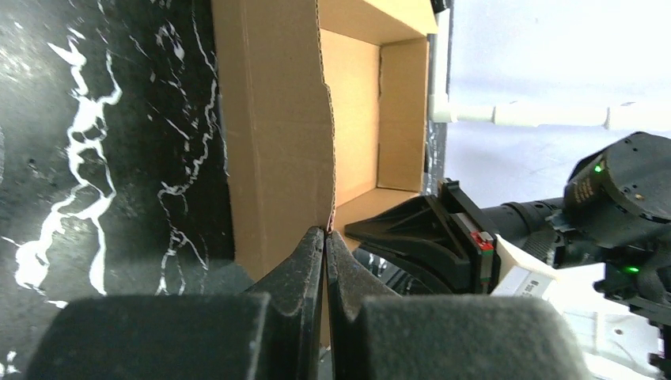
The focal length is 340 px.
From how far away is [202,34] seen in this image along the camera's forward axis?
209 mm

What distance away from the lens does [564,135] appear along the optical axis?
2.224ft

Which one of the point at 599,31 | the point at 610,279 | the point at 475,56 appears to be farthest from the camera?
the point at 475,56

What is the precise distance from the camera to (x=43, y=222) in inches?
5.98

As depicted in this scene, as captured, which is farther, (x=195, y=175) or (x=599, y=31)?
(x=599, y=31)

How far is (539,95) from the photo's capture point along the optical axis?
2.260ft

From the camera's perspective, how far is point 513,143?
730mm

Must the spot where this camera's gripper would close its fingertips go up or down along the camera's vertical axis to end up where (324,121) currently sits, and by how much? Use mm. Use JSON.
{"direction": "up", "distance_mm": 49}

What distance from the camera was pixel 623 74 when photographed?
0.614 m

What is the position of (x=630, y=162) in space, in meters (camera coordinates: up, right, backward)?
(0.018, 0.176, -0.198)

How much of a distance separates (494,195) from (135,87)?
768 mm

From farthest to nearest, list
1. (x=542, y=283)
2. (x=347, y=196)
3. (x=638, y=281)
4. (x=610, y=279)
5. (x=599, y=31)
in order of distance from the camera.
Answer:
(x=599, y=31) > (x=347, y=196) > (x=610, y=279) > (x=638, y=281) > (x=542, y=283)

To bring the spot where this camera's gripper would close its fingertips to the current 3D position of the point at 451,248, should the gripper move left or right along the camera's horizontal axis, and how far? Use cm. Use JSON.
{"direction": "right", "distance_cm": 9.1}

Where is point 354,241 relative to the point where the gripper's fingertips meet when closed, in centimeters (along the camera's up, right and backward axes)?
(-2.5, 2.5, -16.1)

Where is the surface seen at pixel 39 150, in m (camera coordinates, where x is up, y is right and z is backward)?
(0.019, -0.127, -0.148)

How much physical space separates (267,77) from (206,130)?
0.217ft

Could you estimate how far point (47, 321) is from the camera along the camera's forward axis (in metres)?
0.158

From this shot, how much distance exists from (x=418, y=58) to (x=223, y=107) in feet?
0.831

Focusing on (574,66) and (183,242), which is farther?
(574,66)

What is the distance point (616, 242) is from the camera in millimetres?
227

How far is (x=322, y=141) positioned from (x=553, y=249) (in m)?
0.205

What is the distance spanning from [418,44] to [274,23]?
26.2 centimetres

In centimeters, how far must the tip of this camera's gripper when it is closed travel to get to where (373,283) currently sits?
6.7

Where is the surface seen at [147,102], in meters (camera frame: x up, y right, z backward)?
(0.050, -0.099, -0.185)

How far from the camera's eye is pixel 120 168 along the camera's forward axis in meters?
0.178

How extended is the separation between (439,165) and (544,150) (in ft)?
0.693

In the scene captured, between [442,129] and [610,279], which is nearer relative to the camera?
[610,279]
